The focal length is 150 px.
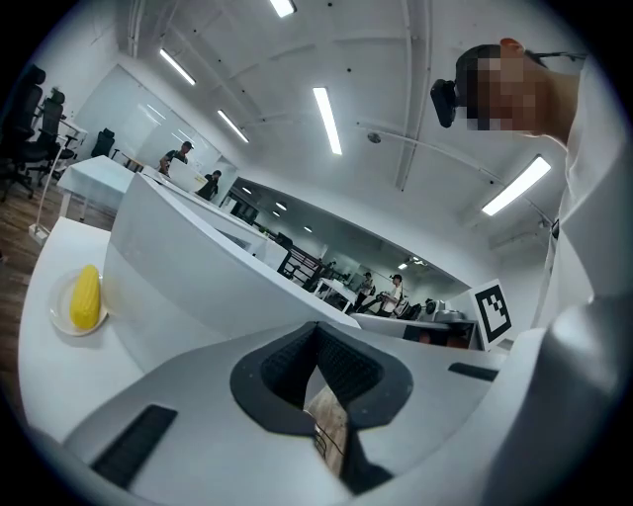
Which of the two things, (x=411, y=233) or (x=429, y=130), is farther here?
(x=411, y=233)

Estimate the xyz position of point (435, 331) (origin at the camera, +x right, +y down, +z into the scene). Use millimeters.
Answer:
(120, 81, 114)

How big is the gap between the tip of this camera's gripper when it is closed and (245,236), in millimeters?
350

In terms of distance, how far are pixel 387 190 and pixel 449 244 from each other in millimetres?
1895

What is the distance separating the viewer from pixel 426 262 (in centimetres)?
288.6

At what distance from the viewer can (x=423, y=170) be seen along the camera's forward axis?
7.507ft

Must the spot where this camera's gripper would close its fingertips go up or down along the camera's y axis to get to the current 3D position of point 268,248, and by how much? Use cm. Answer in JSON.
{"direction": "up", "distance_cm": 6.0}

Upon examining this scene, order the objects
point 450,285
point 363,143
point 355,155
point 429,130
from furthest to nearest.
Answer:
point 450,285, point 355,155, point 363,143, point 429,130

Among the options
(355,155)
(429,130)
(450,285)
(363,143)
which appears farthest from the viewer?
(450,285)

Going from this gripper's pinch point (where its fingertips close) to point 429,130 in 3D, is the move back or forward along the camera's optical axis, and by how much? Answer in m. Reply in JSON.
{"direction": "forward", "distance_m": 1.407}

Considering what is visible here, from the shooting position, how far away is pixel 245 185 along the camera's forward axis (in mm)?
5020

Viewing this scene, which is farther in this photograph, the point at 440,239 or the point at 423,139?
the point at 440,239

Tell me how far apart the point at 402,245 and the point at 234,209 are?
13.420ft

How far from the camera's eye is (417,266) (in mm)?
4423

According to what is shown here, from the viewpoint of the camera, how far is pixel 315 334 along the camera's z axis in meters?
0.098

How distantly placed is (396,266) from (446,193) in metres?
2.650

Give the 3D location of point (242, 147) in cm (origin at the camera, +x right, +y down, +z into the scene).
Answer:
(-264.8, -377.5, 451.9)

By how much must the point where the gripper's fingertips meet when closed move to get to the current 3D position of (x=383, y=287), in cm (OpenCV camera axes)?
(221.6, 114.4, 446.5)

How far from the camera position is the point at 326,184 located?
366.4 cm

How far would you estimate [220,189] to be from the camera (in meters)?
4.658

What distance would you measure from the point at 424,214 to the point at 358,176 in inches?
71.13

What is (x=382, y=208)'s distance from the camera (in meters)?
3.205

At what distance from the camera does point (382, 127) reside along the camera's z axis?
2.114 metres

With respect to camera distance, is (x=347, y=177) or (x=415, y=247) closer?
(x=415, y=247)

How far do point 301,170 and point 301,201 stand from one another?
93.5 cm

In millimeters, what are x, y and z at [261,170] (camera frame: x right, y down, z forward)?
(-1774, -2659, 4445)

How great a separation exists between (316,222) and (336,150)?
2.735 m
